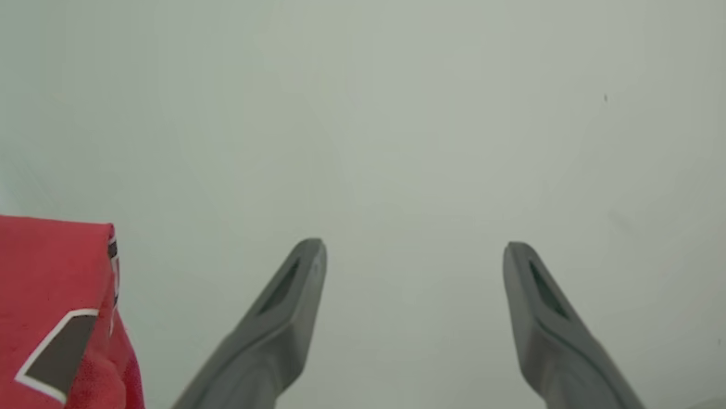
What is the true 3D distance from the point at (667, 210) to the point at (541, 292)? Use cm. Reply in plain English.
A straight line from the point at (667, 210) to the point at (541, 292) would be 57 cm long.
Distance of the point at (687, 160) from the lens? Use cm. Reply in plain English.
The distance between the lens and the point at (687, 160) is 52 cm.
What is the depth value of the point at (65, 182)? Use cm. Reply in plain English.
From where the picture was taken, the point at (65, 182) is about 82 cm away.
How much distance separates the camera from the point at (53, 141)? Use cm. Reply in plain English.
Measured from the camera, the point at (53, 141) is 81 cm away.
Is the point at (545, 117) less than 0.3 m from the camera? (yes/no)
no
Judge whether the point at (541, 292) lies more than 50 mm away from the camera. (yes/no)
yes
